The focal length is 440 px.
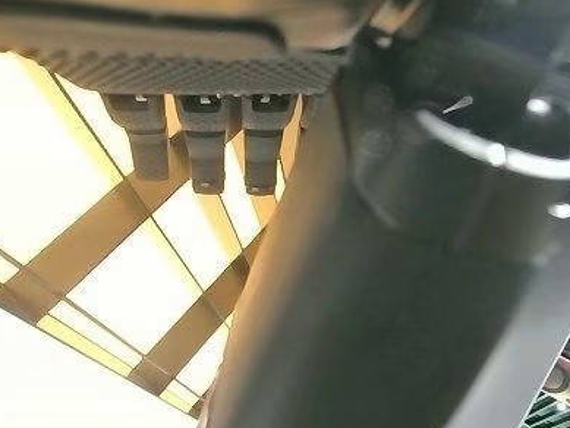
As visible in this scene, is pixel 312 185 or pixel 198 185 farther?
pixel 198 185

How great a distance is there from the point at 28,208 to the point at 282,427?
2.614ft

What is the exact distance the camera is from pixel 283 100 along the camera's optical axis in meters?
0.11

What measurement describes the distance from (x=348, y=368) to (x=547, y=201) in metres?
0.03

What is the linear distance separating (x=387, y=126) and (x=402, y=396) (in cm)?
3.8

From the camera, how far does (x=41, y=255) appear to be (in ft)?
2.64

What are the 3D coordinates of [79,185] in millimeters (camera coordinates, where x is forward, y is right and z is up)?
(796, -375, 51)

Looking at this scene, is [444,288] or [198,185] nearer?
[444,288]

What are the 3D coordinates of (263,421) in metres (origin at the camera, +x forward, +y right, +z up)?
(0.071, -0.004, -0.033)

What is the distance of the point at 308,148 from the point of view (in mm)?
61

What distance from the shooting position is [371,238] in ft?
0.19

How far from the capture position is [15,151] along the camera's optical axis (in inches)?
26.51

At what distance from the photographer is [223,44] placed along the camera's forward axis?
6.2 centimetres

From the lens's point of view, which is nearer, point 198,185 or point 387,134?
point 387,134

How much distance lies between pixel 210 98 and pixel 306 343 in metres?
0.07

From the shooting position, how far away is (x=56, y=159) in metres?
0.73

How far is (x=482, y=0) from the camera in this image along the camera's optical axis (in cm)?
5.4

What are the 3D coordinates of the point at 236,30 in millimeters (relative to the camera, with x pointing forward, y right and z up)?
(58, -6, 24)

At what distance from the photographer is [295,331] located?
64mm

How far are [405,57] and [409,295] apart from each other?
0.098 ft

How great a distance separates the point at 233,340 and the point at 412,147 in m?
0.04
